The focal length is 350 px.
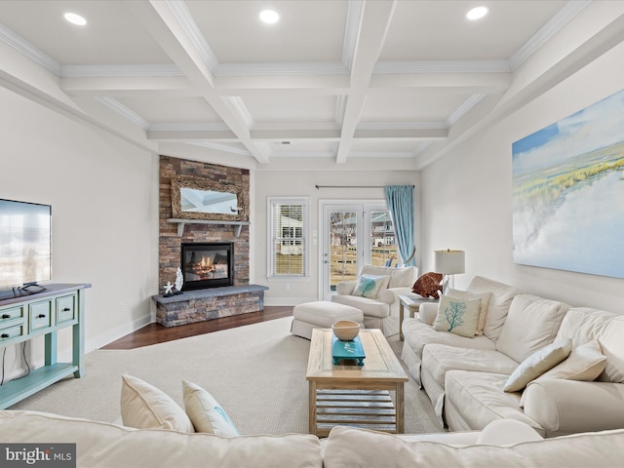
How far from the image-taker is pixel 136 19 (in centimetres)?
228

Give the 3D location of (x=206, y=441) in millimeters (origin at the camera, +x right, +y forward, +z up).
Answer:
(-235, 785, -460)

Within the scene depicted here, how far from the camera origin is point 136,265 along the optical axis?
500cm

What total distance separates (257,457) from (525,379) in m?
1.85

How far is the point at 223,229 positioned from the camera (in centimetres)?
634

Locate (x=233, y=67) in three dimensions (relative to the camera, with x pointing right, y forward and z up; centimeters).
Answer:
(-71, 322, 151)

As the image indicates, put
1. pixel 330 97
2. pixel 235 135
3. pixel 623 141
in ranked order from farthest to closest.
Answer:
pixel 235 135, pixel 330 97, pixel 623 141

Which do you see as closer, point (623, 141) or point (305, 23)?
point (623, 141)

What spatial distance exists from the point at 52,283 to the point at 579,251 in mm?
4620

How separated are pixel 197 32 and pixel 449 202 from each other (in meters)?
4.00

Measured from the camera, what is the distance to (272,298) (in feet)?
22.3

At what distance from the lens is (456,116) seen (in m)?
4.44

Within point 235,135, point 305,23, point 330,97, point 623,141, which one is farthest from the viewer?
point 235,135

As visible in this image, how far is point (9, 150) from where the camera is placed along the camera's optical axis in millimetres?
3021

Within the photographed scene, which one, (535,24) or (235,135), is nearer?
(535,24)

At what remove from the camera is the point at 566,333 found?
2.24 meters

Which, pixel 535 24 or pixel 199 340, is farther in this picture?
pixel 199 340

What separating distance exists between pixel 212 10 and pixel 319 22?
75 cm

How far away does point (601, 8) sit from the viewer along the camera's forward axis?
216 centimetres

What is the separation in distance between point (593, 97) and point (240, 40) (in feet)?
8.54

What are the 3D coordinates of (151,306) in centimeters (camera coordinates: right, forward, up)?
(-244, 538, -110)

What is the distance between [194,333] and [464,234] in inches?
151

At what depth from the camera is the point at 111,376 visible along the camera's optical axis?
130 inches
